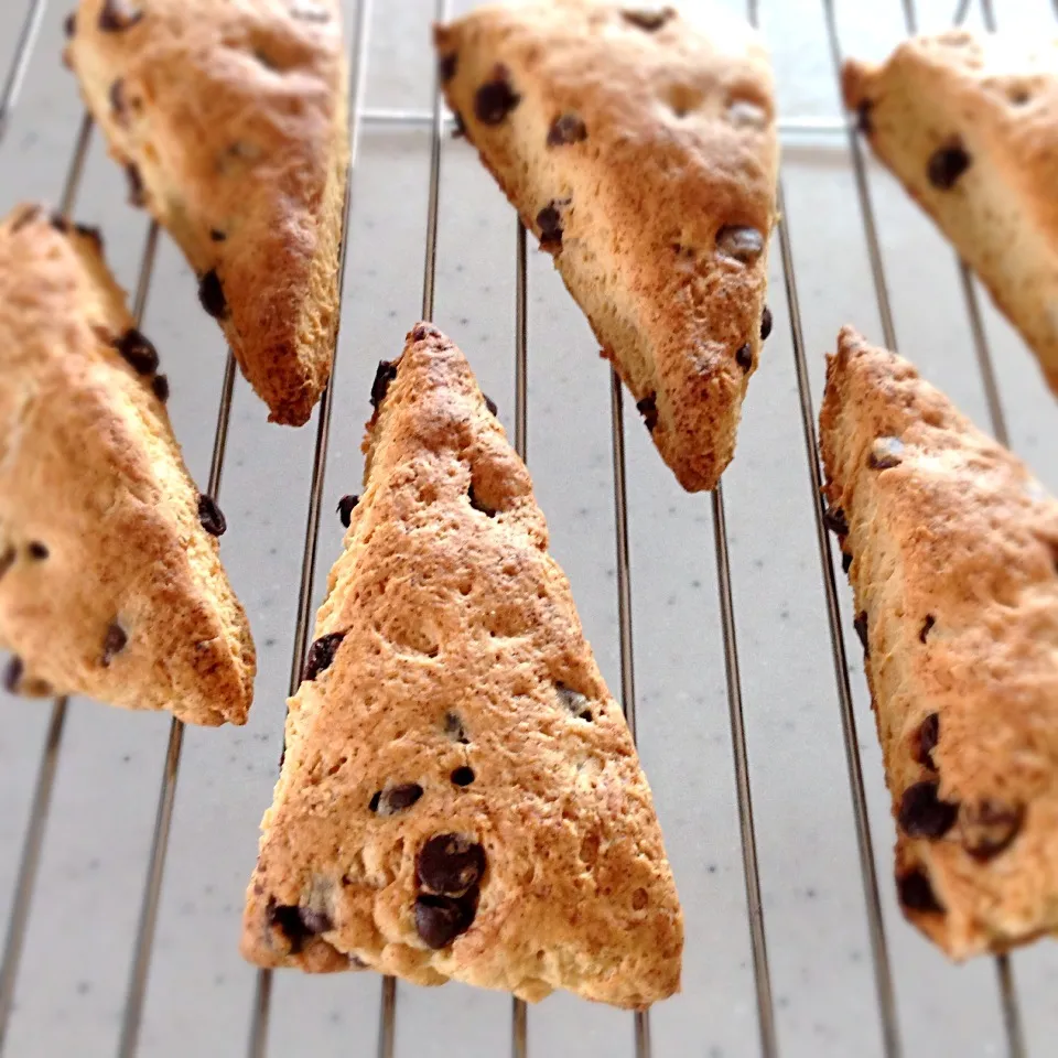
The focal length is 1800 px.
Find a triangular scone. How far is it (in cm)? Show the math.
Position in the image: (457, 737)
Opposite edges: (413, 330), (490, 985)
Span in pixels = sqrt((490 - 413)^2 + (985 - 330)^2) = 660 px
Physical span ≈ 8.8 cm
Depth = focal length * physical span / span in pixels = 1800 * 8.8 / 660 = 24.0 cm
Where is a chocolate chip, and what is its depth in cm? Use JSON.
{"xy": [450, 864], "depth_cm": 23.1}
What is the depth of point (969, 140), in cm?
29.6
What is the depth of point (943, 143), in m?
0.302
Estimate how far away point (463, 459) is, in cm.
26.1
